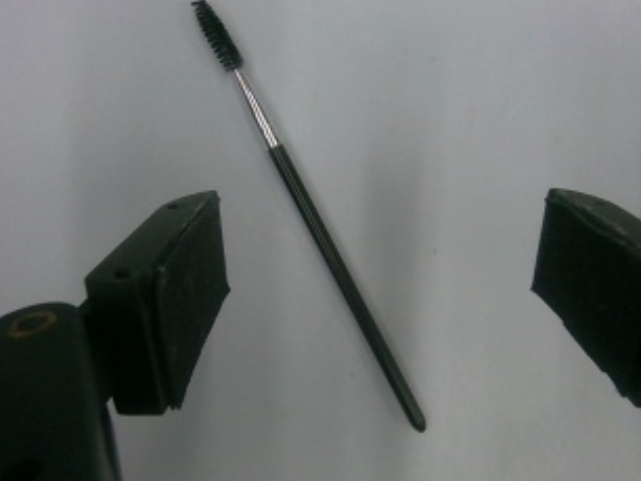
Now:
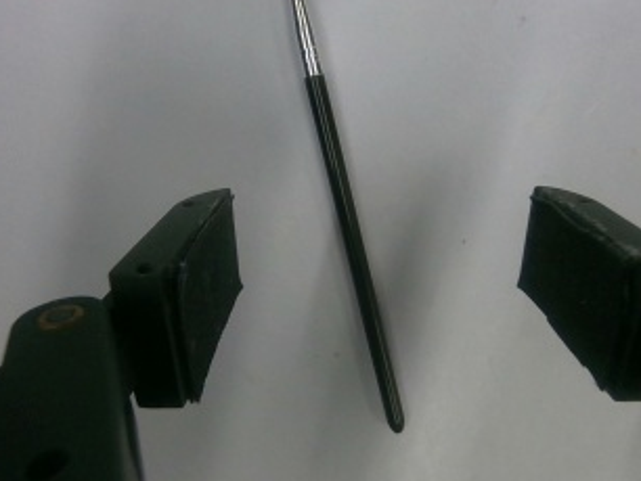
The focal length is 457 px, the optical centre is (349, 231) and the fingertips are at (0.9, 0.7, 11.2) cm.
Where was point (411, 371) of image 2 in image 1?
[420, 374]
